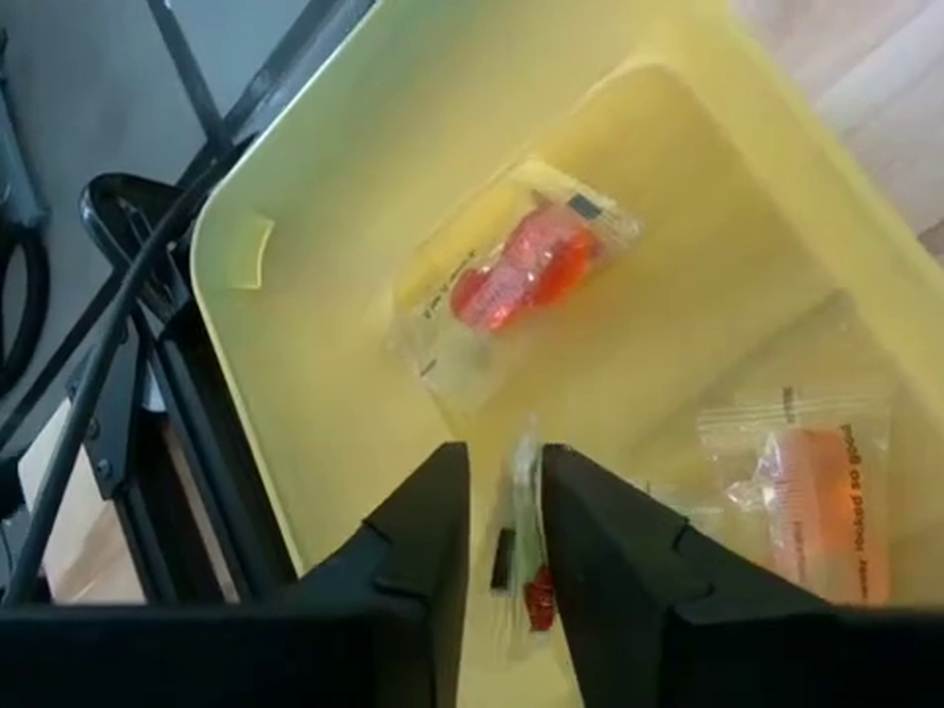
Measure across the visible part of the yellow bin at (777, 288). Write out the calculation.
Real size: about 15.1 cm
Edge pixels: (237, 401), (928, 259)
Apparent size = sqrt((928 - 237)^2 + (401 - 259)^2) = 705 px
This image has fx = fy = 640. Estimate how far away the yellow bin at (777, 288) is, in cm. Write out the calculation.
Depth = focal length * real size / apparent size = 640 * 15.1 / 705 = 13.7 cm
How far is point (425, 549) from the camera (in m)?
0.068
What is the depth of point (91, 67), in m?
1.931
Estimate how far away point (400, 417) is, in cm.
19.1
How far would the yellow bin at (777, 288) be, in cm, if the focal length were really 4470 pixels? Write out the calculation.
Depth = focal length * real size / apparent size = 4470 * 15.1 / 705 = 95.7 cm
